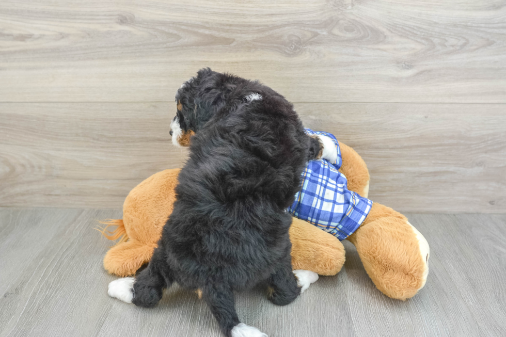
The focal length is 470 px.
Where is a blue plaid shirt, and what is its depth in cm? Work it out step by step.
Position in the image: (329, 197)
Edges: (305, 129), (346, 237)
Apparent span = sqrt((346 - 305)**2 + (237 - 129)**2) = 116 px
True span ~ 17.7 cm
Distance from the camera = focal length * true span / apparent span = 470 * 17.7 / 116 = 71.7 cm
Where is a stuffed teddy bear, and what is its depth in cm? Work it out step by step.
Position in the image: (310, 241)
Edges: (103, 223), (426, 241)
Apparent span = sqrt((426 - 103)**2 + (241 - 223)**2) = 324 px
True span ~ 49.5 cm
Distance from the camera = focal length * true span / apparent span = 470 * 49.5 / 324 = 71.8 cm
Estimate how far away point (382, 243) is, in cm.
68.6
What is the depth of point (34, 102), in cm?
87.1
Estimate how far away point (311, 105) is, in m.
0.843
